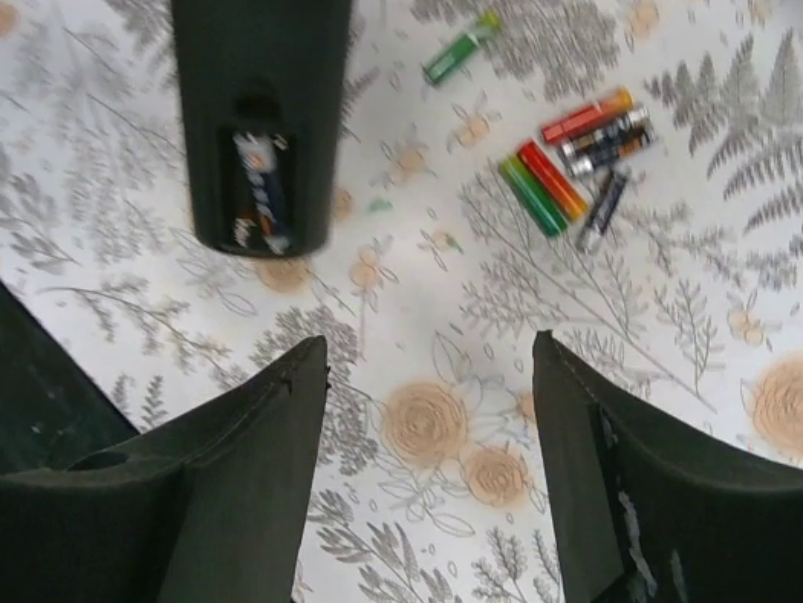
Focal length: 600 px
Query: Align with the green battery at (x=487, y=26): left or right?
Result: Right.
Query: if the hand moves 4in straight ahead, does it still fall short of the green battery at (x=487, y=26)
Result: Yes.
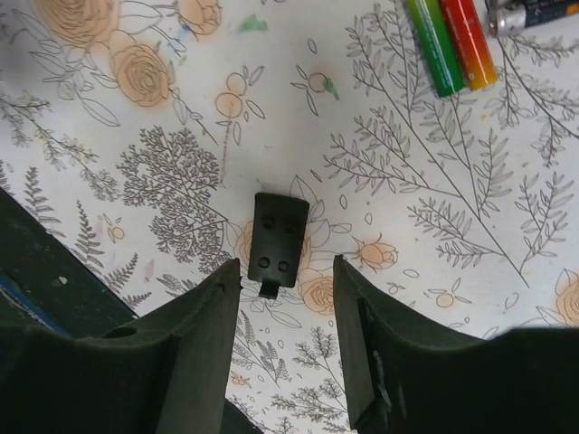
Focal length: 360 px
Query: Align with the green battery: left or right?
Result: Right.
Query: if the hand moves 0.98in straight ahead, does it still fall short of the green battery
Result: Yes.
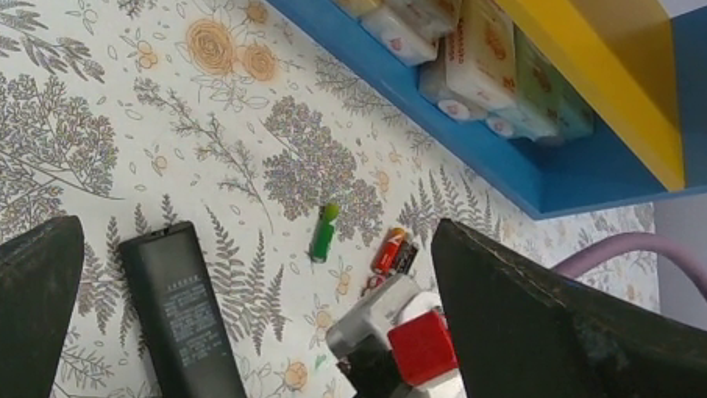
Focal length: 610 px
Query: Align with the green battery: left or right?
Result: Right.
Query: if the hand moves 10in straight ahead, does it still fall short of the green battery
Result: No.
